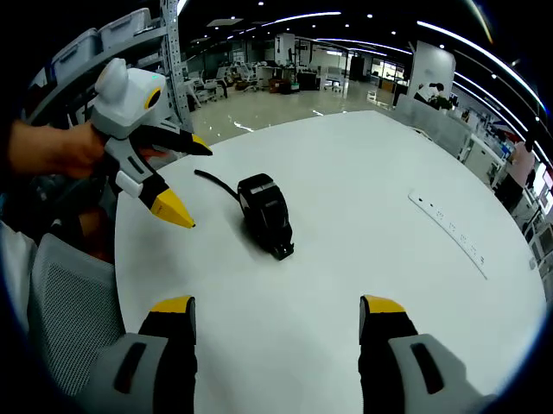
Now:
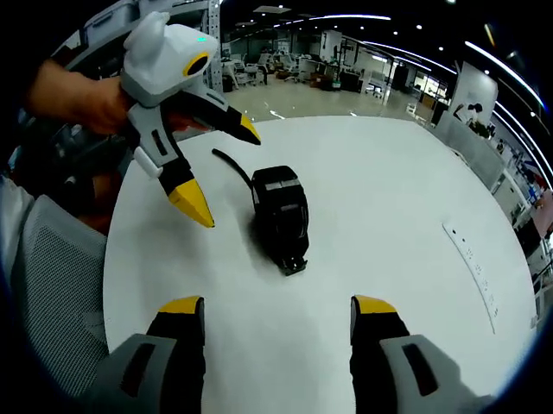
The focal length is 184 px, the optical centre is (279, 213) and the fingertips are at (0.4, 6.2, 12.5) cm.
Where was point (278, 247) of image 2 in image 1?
[268, 238]
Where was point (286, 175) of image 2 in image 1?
[264, 180]
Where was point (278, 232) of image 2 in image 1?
[267, 226]
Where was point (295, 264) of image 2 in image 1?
[285, 249]
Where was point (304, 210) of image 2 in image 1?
[283, 204]
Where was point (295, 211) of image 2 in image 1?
[276, 206]
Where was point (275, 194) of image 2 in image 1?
[259, 196]
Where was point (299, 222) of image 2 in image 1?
[281, 214]
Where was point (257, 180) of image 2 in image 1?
[243, 188]
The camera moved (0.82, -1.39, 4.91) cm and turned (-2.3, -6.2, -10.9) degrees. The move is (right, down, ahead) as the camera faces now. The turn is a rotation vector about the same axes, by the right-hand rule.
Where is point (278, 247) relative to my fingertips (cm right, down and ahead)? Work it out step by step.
In image 1: (268, 238)
Lens distortion: small
Without the rotation = (268, 238) rotated by (2.3, 6.2, 10.9) degrees = (284, 230)
Parallax in y = 230 - 247 = -17 px
Pixels from centre = 230 - 213 = 17 px
Depth = (focal length * move down - pixels from centre * move ahead) / parallax = (184 * (-1.39) - 17 * 4.91) / (-17) = (-255.76 - 83.47) / (-17) = -339.23 / (-17) = 20.0 cm
Right of the camera = (x - centre x) * depth / focal length = (278 - 279) * 20.0 / 184 = -0.1 cm
Down from the camera = (y - centre y) * depth / focal length = (247 - 213) * 20.0 / 184 = 3.7 cm
Offset = (right, down, depth) - fingertips = (-0.1, 3.7, 20.0) - (0.4, 6.2, 12.5) = (-0.5, -2.5, 7.5) cm
If I closed now, would that point be between the fingertips? no
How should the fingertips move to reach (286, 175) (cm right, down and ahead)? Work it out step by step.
In image 1: (264, 180)
Lens distortion: small
Without the rotation = (264, 180) rotated by (2.3, 6.2, 10.9) degrees = (291, 172)
Parallax in x = 291 - 286 = 5 px, too small to triangulate
Estimated depth: about 18.1 cm
Right of the camera = (x - centre x) * depth / focal length = (286 - 279) * 18.1 / 184 = 0.7 cm
Down from the camera = (y - centre y) * depth / focal length = (175 - 213) * 18.1 / 184 = -3.7 cm
Offset = (right, down, depth) - fingertips = (0.7, -3.7, 18.1) - (0.4, 6.2, 12.5) = (0.3, -9.9, 5.6) cm
If I closed now, would that point be between the fingertips? no
